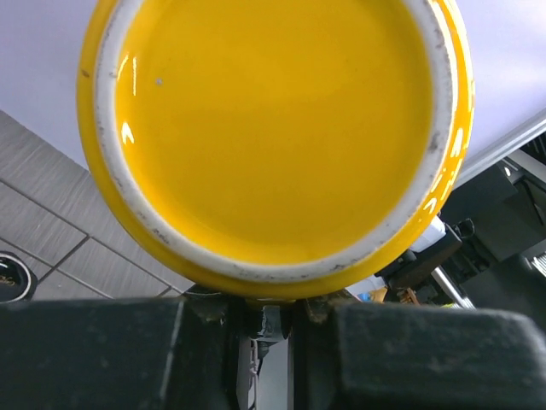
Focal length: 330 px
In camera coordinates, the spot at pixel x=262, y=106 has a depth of 65 millimeters.
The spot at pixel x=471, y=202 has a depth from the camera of 930 millimeters.
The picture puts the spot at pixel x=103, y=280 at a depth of 522 millimeters.
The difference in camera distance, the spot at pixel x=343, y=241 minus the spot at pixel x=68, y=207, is -486 millimeters.
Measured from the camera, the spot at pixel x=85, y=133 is 65 millimeters away.
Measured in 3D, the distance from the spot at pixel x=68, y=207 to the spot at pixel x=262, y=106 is 595 millimeters.
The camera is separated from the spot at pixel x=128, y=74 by 62 millimeters.
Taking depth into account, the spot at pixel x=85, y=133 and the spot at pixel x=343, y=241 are 55 millimeters apart.
